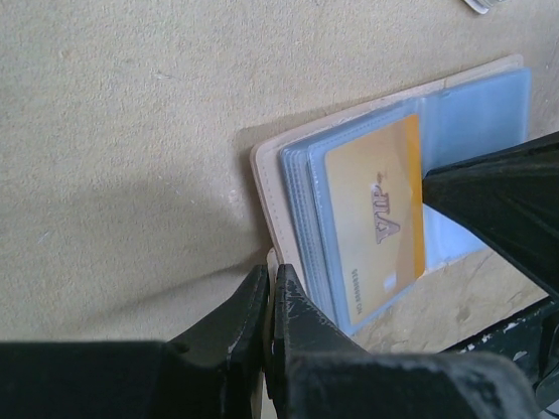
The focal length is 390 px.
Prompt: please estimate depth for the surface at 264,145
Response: 6 inches

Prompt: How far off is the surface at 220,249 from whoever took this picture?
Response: 6 inches

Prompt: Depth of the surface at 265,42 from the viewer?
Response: 5 inches

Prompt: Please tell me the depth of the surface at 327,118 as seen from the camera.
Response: 6 inches

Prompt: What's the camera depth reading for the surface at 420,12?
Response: 6 inches

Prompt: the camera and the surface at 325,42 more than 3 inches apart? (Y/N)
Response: Y

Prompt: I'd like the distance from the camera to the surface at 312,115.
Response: 6 inches

